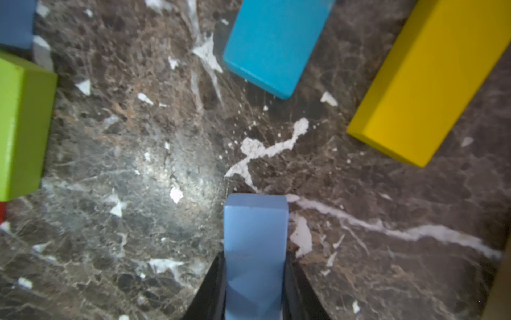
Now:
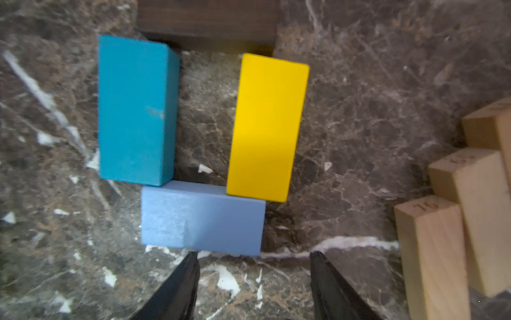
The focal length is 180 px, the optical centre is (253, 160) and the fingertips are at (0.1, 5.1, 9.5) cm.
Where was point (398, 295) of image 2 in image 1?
[475, 308]
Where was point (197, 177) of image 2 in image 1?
[314, 107]
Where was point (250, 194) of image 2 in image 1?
[388, 143]
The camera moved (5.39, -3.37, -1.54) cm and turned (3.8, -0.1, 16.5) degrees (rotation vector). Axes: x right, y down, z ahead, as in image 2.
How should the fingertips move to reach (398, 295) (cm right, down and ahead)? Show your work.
In image 1: (475, 308)
Lens distortion: small
Without the rotation = (475, 308) rotated by (-3.8, 0.1, -16.5) degrees = (522, 255)
Parallax in x = 522 - 398 = 124 px
Pixels from centre = 522 - 253 = 269 px
Depth = (focal length · move right - pixels from centre · move ahead) / parallax = (180 · 5.39 - 269 · (-1.54)) / 124 = (970.2 - (-414.26)) / 124 = 1384.46 / 124 = 11.2 cm
Right of the camera ≈ 9.1 cm
Down from the camera ≈ 7.9 cm
From the fingertips = (right, down, depth) - fingertips = (9.1, 7.9, 11.2) - (0.1, 5.1, 9.5) = (9.0, 2.8, 1.7) cm
If I closed now, would that point be between the fingertips? no
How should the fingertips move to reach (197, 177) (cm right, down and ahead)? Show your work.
In image 1: (314, 107)
Lens distortion: small
Without the rotation = (314, 107) rotated by (-3.8, 0.1, -16.5) degrees = (298, 105)
Parallax in x = 298 - 197 = 101 px
Pixels from centre = 298 - 253 = 45 px
Depth = (focal length · move right - pixels from centre · move ahead) / parallax = (180 · 5.39 - 45 · (-1.54)) / 101 = (970.2 - (-69.3)) / 101 = 1039.5 / 101 = 10.3 cm
Right of the camera = (x - centre x) · depth / focal length = (197 - 253) · 10.3 / 180 = -3.2 cm
Down from the camera = (y - centre y) · depth / focal length = (177 - 160) · 10.3 / 180 = 1.0 cm
From the fingertips = (right, down, depth) - fingertips = (-3.2, 1.0, 10.3) - (0.1, 5.1, 9.5) = (-3.3, -4.1, 0.8) cm
If I closed now, would that point be between the fingertips? no
